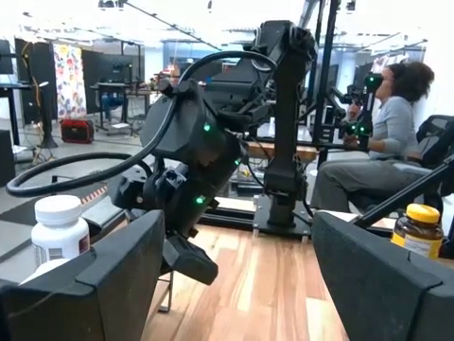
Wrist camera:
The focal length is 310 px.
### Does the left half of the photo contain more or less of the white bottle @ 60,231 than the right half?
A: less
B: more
B

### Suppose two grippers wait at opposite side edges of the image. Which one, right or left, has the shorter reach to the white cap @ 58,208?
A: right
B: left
B

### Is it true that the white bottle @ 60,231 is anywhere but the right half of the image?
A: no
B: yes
B

